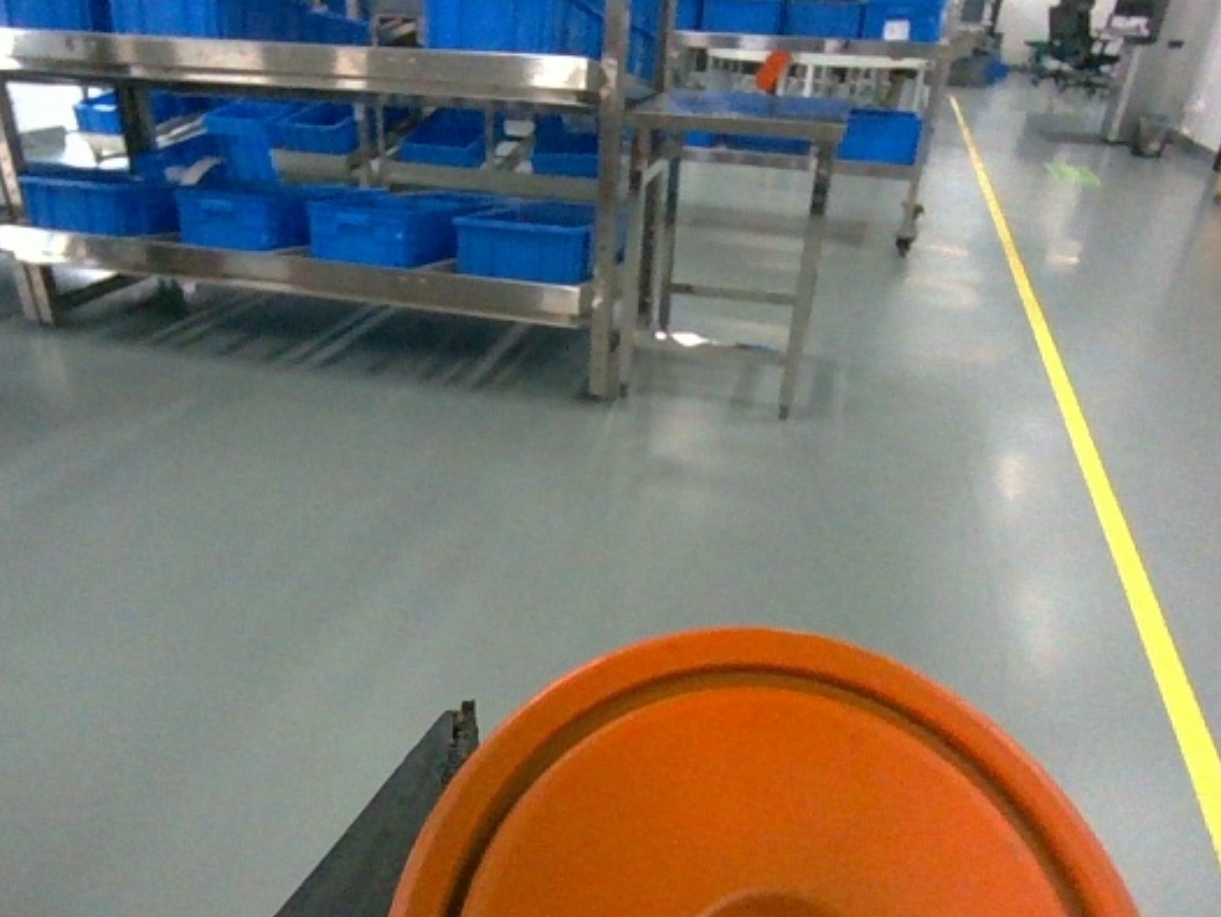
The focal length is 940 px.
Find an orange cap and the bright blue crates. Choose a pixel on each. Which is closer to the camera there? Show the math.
Orange cap: at (774, 878), depth ≈ 6.6 cm
Bright blue crates: at (525, 237), depth ≈ 242.7 cm
Comparison: 6.6 < 242.7
Closer to the camera: orange cap
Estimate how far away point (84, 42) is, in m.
2.468
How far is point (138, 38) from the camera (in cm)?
241.5
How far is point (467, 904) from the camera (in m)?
0.073
